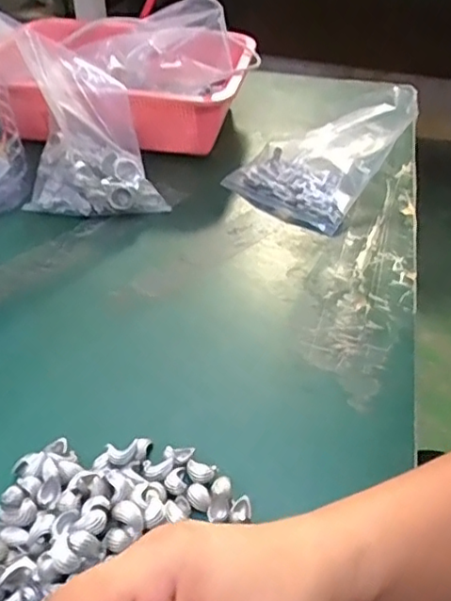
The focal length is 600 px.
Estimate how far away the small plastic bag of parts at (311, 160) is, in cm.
63.1
